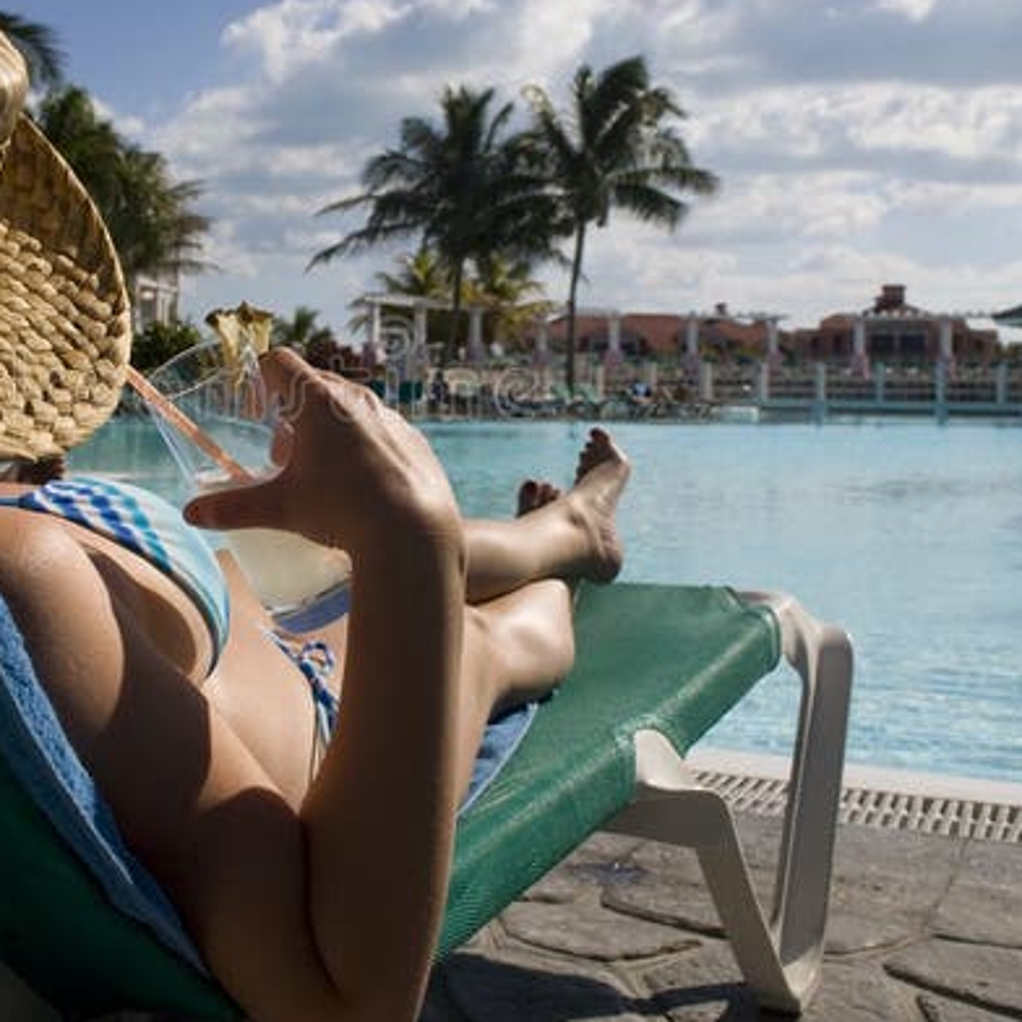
the drinking glass major axis length (mm)	172
